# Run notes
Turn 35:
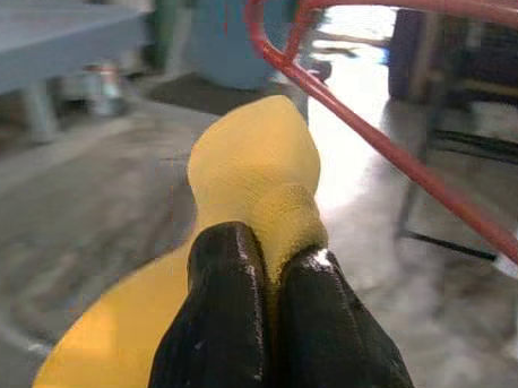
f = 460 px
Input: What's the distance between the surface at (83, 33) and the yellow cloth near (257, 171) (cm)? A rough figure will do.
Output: 54 cm.
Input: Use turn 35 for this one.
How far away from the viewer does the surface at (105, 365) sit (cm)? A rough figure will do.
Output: 10 cm.
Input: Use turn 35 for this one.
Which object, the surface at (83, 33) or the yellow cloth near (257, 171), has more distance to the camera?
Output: The surface at (83, 33).
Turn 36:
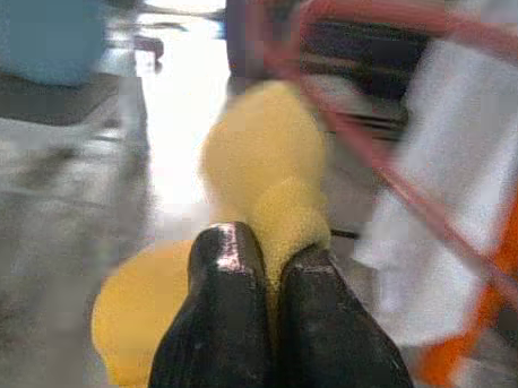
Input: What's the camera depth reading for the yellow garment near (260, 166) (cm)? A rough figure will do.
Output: 10 cm.
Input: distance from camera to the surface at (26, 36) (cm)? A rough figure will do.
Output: 96 cm.
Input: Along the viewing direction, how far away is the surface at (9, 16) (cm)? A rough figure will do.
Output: 96 cm.
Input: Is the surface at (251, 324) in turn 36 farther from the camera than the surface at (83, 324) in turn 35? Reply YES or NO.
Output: NO.
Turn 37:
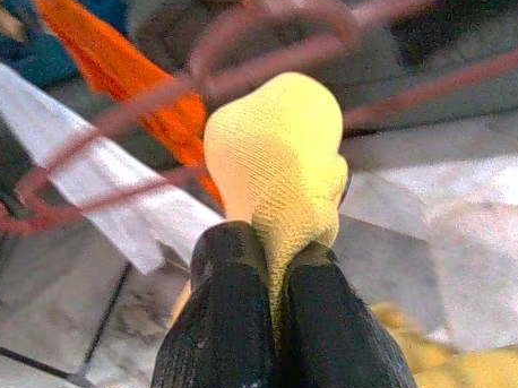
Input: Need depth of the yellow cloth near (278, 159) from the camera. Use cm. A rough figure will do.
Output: 10 cm.
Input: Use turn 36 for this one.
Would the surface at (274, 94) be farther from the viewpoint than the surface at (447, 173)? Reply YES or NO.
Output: NO.
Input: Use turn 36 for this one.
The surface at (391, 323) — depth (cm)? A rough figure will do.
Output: 82 cm.
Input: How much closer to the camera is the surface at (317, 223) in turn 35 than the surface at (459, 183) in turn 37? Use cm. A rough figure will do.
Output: 88 cm.
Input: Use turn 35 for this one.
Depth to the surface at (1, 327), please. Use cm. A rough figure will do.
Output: 90 cm.
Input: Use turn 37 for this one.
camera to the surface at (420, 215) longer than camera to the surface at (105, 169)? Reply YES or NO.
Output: YES.
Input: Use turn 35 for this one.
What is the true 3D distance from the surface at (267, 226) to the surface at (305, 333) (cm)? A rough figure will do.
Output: 3 cm.
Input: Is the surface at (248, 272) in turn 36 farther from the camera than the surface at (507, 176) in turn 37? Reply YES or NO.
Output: NO.
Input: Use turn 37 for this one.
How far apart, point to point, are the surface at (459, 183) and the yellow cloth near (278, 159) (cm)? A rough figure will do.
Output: 97 cm.
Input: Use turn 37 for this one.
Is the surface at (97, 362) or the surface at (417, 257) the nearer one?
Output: The surface at (417, 257).
